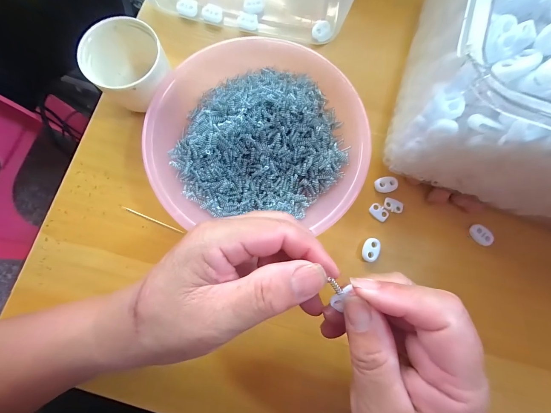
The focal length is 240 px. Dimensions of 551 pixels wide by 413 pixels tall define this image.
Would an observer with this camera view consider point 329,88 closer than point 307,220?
No

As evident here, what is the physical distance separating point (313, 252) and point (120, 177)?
209 millimetres

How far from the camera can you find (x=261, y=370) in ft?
0.71

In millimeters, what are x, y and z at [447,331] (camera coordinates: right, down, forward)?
(72, 52, 102)

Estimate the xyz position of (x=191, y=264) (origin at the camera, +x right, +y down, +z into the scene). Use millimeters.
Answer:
(-40, 28, 116)

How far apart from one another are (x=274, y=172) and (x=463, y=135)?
140 millimetres

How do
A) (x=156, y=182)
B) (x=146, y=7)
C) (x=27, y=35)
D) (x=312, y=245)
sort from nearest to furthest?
1. (x=312, y=245)
2. (x=156, y=182)
3. (x=146, y=7)
4. (x=27, y=35)

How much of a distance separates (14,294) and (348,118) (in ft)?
1.11

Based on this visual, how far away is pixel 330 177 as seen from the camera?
21.9cm

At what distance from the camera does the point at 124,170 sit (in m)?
0.24

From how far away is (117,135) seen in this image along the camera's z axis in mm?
239

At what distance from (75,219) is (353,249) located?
262mm

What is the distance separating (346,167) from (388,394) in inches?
6.35

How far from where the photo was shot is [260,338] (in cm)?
22.5

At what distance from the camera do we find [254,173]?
223mm

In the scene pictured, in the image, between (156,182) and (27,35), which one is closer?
(156,182)

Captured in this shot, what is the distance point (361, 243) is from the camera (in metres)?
0.23

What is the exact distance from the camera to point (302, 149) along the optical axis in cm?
22.4

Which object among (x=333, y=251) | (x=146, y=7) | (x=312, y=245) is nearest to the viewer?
(x=312, y=245)

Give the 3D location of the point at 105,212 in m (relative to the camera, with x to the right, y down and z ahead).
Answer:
(-0.161, 0.006, 0.230)

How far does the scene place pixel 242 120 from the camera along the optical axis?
208 millimetres

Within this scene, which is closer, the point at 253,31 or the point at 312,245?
the point at 312,245

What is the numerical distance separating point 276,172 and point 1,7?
0.66m
